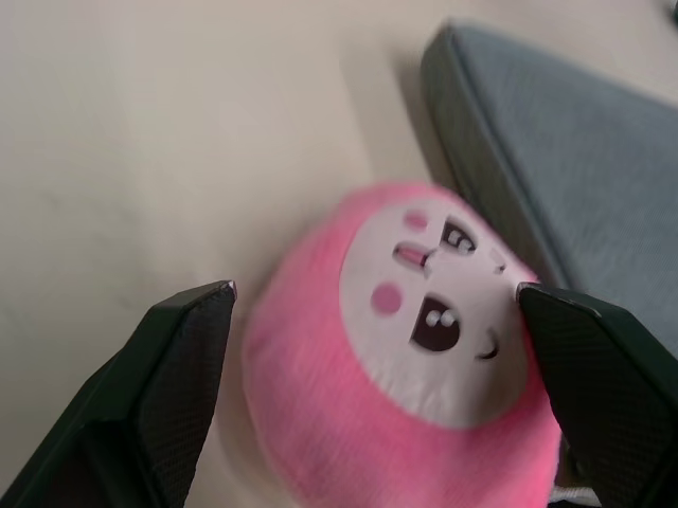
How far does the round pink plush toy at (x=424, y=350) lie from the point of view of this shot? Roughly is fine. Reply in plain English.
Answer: Depth: 10 centimetres.
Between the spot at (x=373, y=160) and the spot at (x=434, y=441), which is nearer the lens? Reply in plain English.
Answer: The spot at (x=434, y=441) is closer.
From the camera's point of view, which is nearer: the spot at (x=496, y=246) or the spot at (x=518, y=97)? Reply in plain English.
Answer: The spot at (x=496, y=246).
